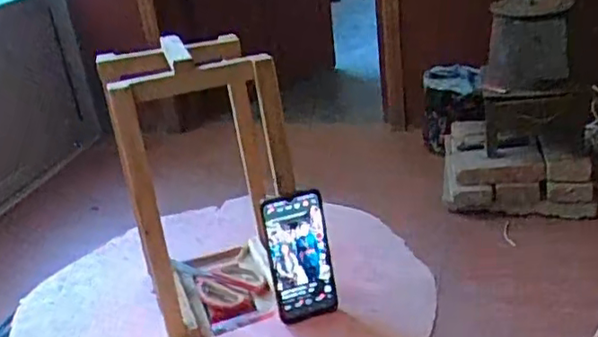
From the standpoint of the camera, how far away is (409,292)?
837mm

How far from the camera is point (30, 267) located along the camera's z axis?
1.603 metres

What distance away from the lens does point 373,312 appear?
2.605 ft

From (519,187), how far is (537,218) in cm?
9.3

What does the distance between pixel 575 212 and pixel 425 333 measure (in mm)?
1077

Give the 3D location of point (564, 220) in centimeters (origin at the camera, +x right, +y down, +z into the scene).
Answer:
(69.2, 13.6, 162.8)

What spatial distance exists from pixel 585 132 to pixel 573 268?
2.019ft

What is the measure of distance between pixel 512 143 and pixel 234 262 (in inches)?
43.42

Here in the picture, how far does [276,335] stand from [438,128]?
4.294 ft

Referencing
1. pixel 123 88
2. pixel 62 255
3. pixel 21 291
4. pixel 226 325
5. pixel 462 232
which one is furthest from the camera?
pixel 62 255

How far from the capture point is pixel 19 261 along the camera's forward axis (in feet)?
5.213

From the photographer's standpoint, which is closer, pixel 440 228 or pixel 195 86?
pixel 195 86

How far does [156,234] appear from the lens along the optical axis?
0.733 m

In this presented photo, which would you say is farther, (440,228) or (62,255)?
(62,255)

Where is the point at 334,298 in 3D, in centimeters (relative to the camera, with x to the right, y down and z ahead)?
(4.4, 16.2, 78.2)

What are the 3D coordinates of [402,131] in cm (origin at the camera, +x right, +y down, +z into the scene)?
(34.6, -12.3, 208.6)

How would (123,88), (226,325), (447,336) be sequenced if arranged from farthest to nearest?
(447,336) → (226,325) → (123,88)

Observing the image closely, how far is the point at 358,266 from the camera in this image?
0.856m

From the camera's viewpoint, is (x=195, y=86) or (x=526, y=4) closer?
(x=195, y=86)

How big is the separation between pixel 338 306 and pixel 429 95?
1.332 metres

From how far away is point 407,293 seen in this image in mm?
836

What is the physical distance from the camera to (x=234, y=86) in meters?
0.719

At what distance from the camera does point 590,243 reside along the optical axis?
1507 millimetres
